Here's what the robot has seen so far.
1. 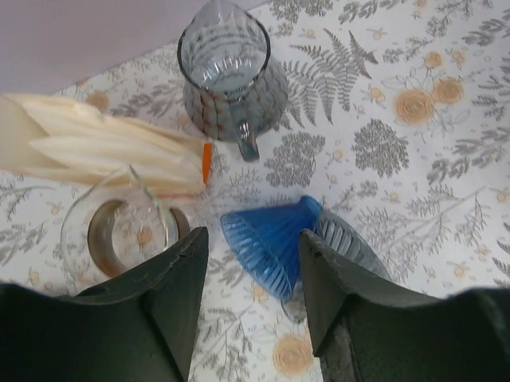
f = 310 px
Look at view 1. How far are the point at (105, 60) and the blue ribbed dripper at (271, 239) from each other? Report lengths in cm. approximately 27.3 cm
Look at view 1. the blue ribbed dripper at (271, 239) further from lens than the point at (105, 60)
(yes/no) no
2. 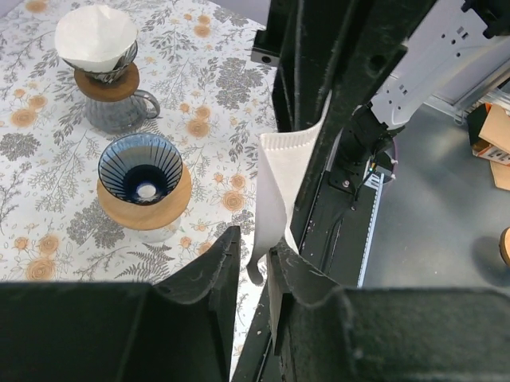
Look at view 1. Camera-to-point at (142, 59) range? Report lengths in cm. approximately 35.9 cm
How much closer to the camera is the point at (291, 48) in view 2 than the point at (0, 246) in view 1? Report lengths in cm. 18.1 cm
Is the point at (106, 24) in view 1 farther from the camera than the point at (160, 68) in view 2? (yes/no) no
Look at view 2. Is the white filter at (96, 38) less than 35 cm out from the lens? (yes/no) no
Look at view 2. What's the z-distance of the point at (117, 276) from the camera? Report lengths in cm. approximately 49.3 cm
